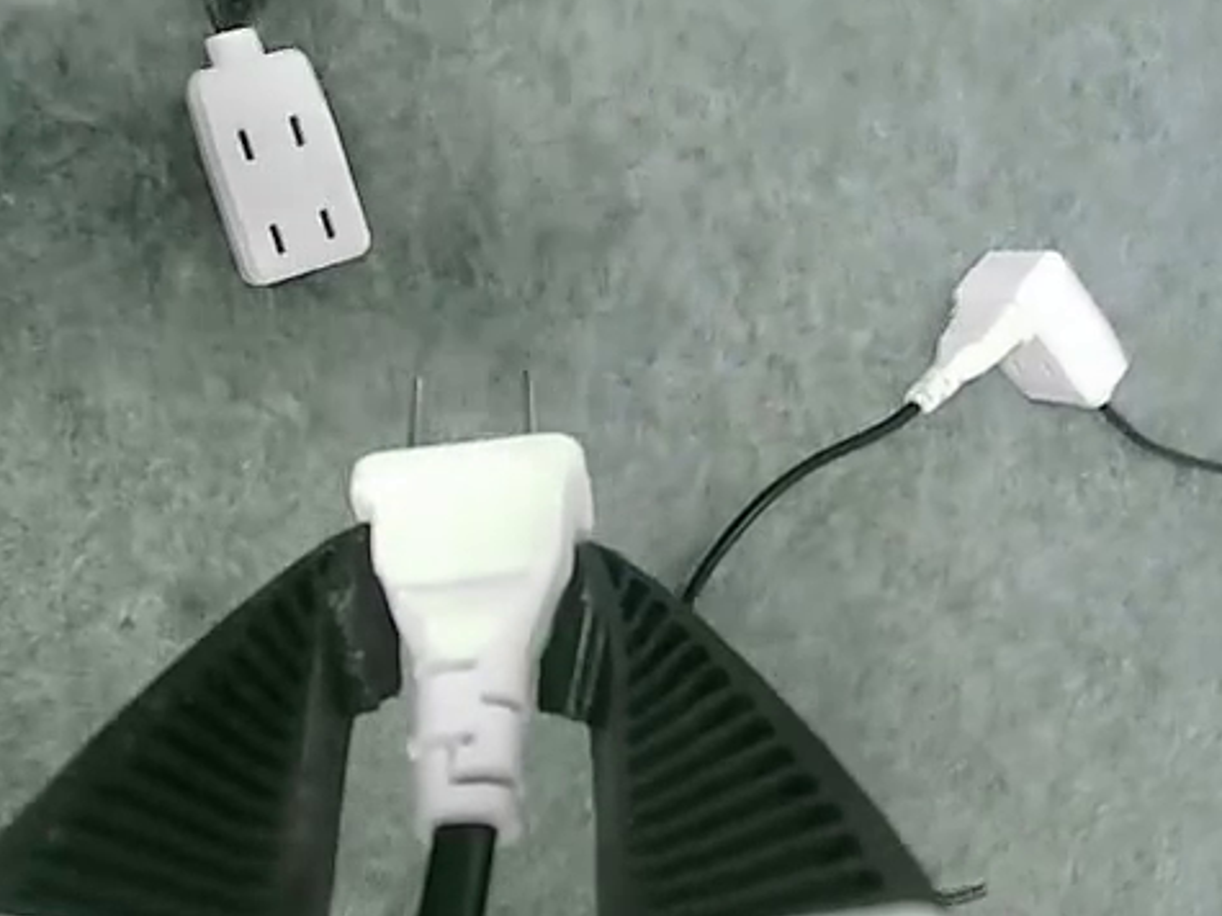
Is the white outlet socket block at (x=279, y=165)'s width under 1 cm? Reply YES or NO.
NO
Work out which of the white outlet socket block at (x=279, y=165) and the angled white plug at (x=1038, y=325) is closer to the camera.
The white outlet socket block, I think.
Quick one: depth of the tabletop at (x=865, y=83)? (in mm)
The tabletop at (x=865, y=83) sits about 336 mm away.
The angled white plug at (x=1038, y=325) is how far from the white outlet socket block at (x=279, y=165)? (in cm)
Estimated: 21.2 cm.
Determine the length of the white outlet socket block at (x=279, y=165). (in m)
My estimate is 0.057 m.
